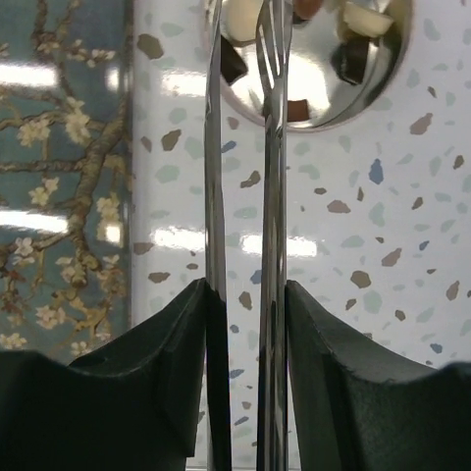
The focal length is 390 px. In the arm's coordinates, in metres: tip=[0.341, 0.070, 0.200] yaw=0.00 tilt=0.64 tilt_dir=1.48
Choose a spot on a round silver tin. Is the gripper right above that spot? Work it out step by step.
Round silver tin: pixel (340, 98)
Going straight down, the gripper lands at: (232, 210)
Gap right in the image ≈ 0.087 m
Gap up in the image ≈ 0.091 m
Image right, in the arm's axes = (cos(yaw), sin(yaw)) = (cos(0.00), sin(0.00)) = (1.000, 0.000)
Image up, in the arm's axes = (-sin(yaw), cos(yaw)) = (0.000, 1.000)
Move = gap right × image right + gap up × image up = 0.087 × (1.000, 0.000) + 0.091 × (0.000, 1.000) = (0.087, 0.091) m
New position = tip + move = (0.341, 0.070) + (0.087, 0.091) = (0.428, 0.161) m
Distance to move = √(0.087² + 0.091²) = 0.126 m
Lined up (within 0.02 m)? 0.126 ≥ 0.02, so no
